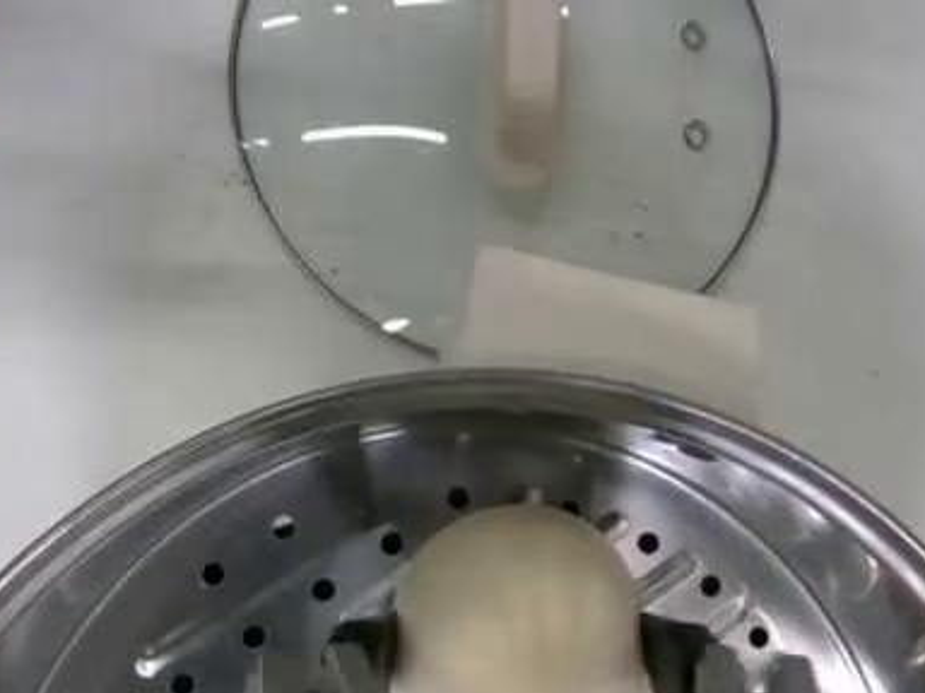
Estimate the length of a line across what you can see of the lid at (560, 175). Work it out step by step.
True span ≈ 26.9 cm
Endpoints: (251, 175), (769, 175)
Apparent span = 769 - 251 = 518 px
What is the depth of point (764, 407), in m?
0.412
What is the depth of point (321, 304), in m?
0.389
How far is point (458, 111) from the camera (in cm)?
40.2
